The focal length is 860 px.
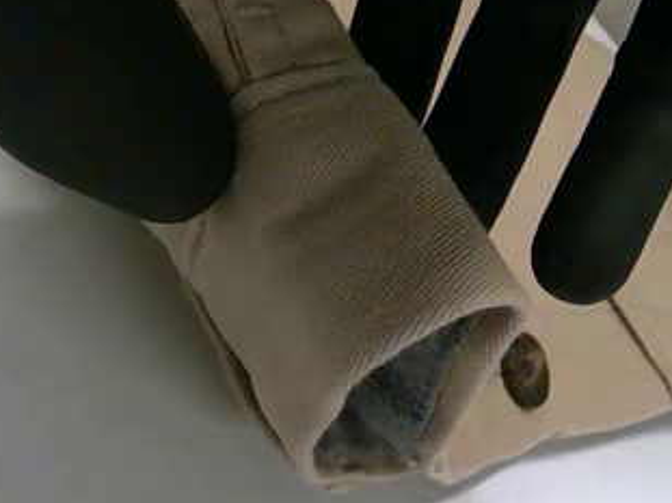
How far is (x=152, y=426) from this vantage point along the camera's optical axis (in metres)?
0.156

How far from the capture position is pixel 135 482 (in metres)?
0.146

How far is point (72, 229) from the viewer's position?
0.560 ft

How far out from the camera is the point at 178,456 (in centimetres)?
15.6

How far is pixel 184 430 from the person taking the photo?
0.525ft

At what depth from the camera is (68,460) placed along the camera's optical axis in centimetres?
14.1

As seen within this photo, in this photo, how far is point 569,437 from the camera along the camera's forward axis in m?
0.245

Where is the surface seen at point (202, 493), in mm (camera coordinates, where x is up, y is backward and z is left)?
(-44, -154, 24)

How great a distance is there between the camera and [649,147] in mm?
125

